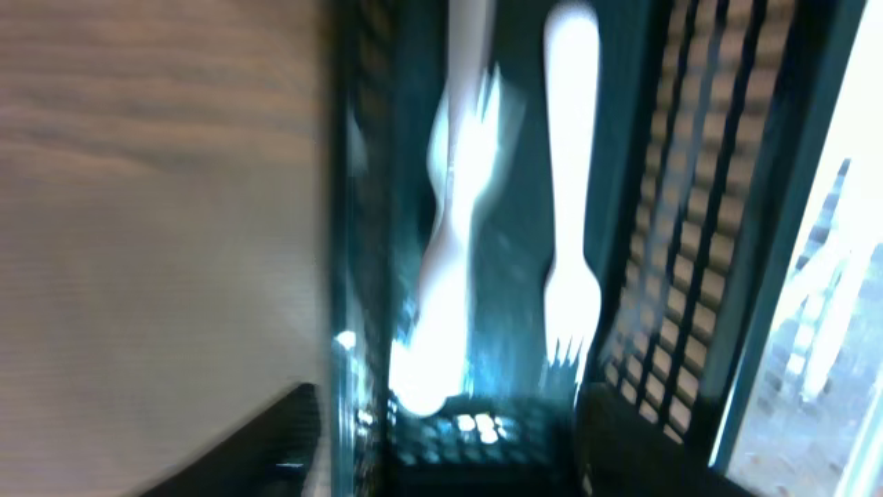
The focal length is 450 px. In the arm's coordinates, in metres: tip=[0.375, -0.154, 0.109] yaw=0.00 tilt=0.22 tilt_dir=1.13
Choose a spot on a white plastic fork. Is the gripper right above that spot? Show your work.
White plastic fork: at (571, 40)
Spot straight below the gripper: (419, 260)
Offset right in the image ≈ 0.059 m
Offset up in the image ≈ 0.092 m
Image right, in the arm's axes = (cos(yaw), sin(yaw)) = (cos(0.00), sin(0.00)) = (1.000, 0.000)
Image up, in the arm's axes = (-sin(yaw), cos(yaw)) = (0.000, 1.000)
Move = offset right × image right + offset up × image up = 0.059 × (1.000, 0.000) + 0.092 × (0.000, 1.000) = (0.059, 0.092) m
New position = tip + move = (0.375, -0.154) + (0.059, 0.092) = (0.434, -0.062) m
Length of the move = √(0.059² + 0.092²) = 0.109 m
Lined up (within 0.02 m)? 0.109 ≥ 0.02, so no
